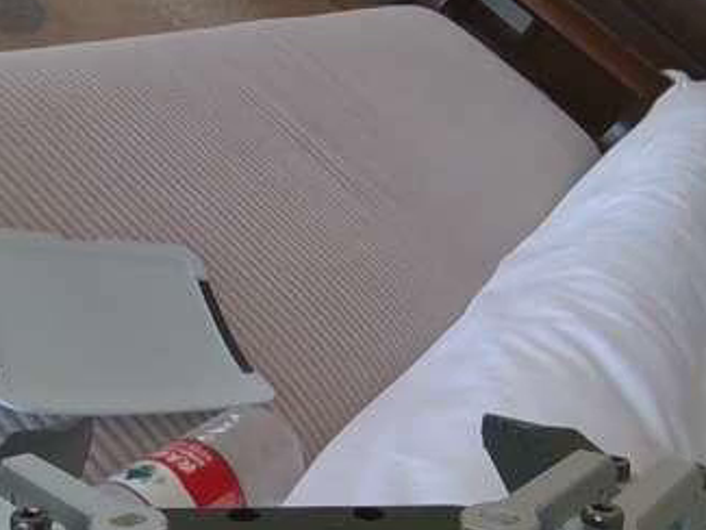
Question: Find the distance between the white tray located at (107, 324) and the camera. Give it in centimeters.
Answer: Approx. 53.0 cm

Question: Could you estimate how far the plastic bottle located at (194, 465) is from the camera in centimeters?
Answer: Approx. 43.2 cm

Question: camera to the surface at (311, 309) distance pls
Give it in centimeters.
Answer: Approx. 69.1 cm

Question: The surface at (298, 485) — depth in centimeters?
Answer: Approx. 46.0 cm

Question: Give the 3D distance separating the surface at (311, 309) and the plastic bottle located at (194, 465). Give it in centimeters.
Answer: Approx. 27.1 cm

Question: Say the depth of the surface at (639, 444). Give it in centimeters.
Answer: Approx. 47.4 cm

